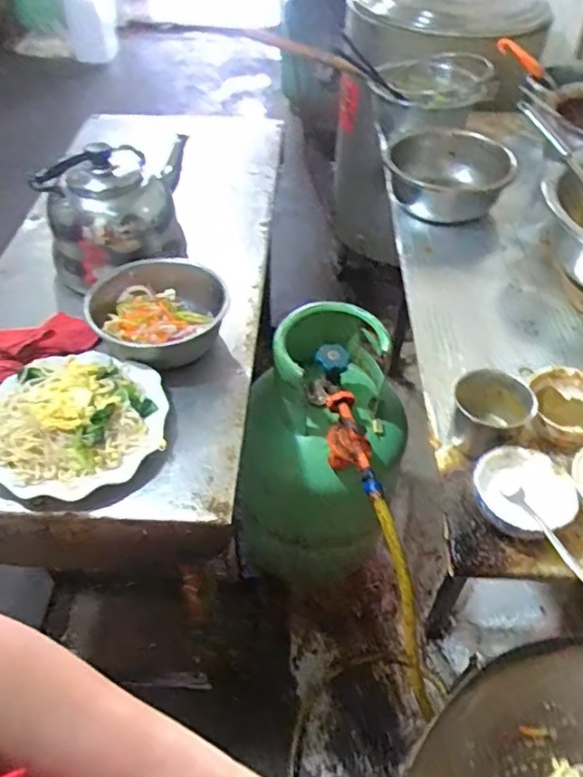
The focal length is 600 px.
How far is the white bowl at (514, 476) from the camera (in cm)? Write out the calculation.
Edge pixels: (473, 492), (577, 492)
Real size ≈ 11.9 cm
Size in the image = 577 − 473 = 104 px
Depth = focal length × real size ÷ size in the image = 600 × 11.9 ÷ 104 = 68.7 cm
